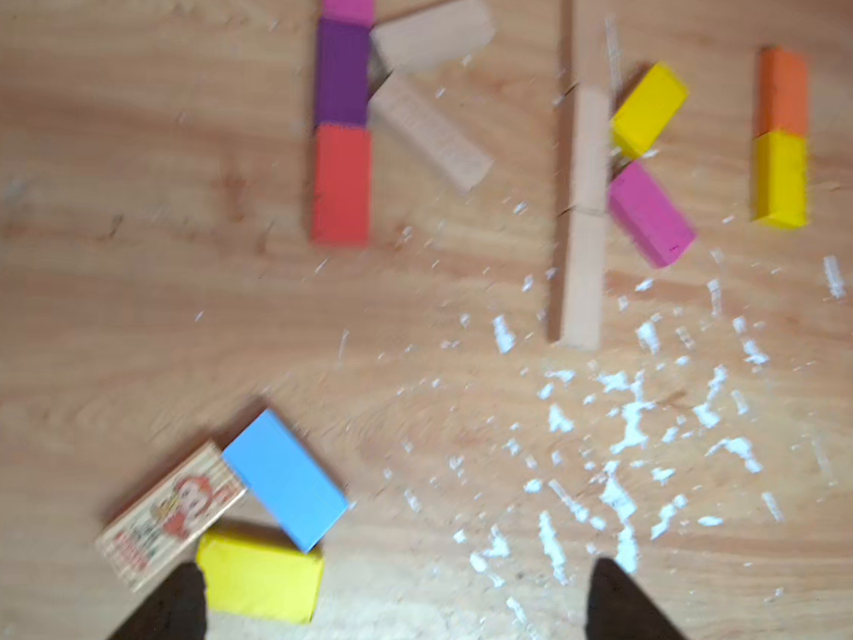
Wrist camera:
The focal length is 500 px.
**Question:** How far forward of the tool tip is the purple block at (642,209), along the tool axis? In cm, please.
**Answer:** 23.8 cm

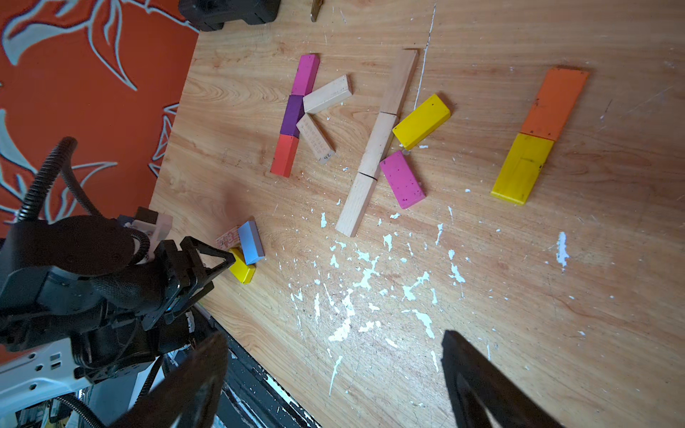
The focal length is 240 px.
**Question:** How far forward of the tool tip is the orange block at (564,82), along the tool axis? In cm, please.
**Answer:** 18.3 cm

